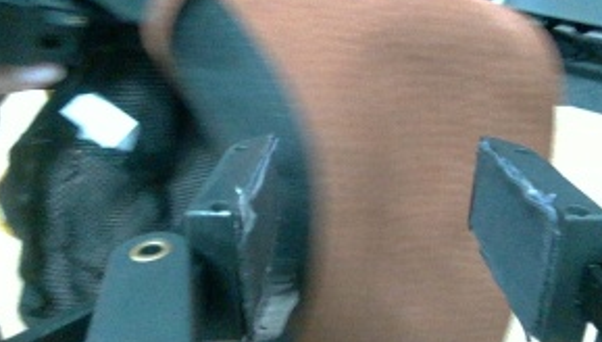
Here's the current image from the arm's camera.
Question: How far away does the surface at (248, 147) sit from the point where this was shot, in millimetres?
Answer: 101 mm

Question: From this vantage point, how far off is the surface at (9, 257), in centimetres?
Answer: 37.5 cm

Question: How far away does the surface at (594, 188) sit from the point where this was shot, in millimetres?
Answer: 394 mm

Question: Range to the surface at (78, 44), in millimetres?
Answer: 183 mm

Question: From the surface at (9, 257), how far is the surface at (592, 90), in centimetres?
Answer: 180.1 cm

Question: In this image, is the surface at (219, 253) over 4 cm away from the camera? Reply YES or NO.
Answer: YES

